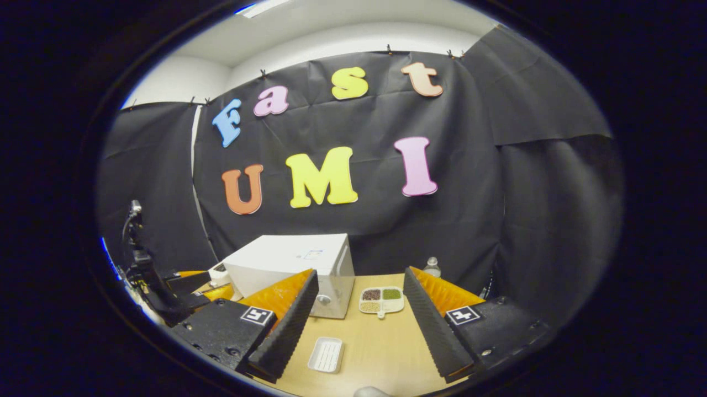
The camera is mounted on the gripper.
Does pixel (231,157) fall at a range of less than 140 cm from the camera? (yes/no)
Yes
Pixel (326,268) to pixel (417,214), how far (centimetres)? Leave out the unit.
52.3
Estimate the true distance between pixel (231,157) and pixel (321,192). Answer in centimetres. Leave out the unit.
63.5
Please report the distance between the lens and pixel (417,214). Answer in centimetres. Leave out the unit.
78.9
Under 20 cm from the camera, pixel (326,268)? (yes/no)
No
What's the camera's distance to pixel (295,244) (centimetres)? Leave out the unit.
63.5
Say which is nearer to the lens: pixel (321,192) or pixel (472,311).
pixel (472,311)
Would pixel (416,171) be more than 190 cm from the camera in this shot? (yes/no)
No
